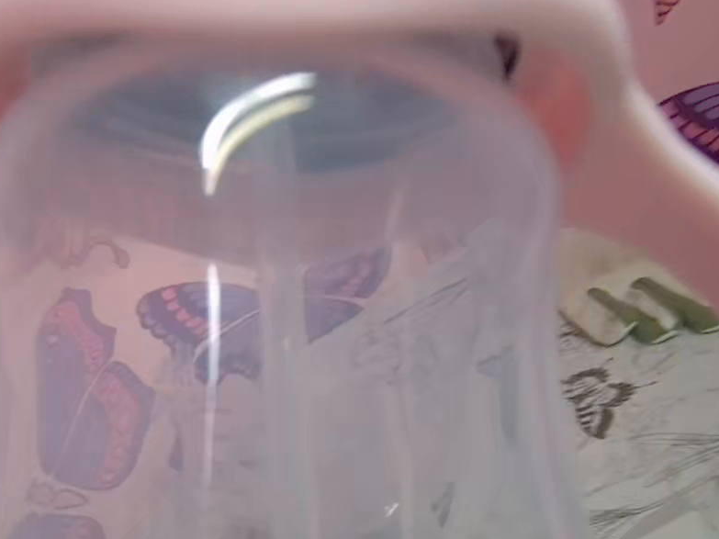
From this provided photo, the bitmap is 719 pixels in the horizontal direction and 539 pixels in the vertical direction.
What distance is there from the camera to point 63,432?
0.194 ft

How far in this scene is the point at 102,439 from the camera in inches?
2.35

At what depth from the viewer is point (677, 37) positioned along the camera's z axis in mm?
729

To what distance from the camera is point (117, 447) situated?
60mm

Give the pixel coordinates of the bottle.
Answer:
[274, 427]
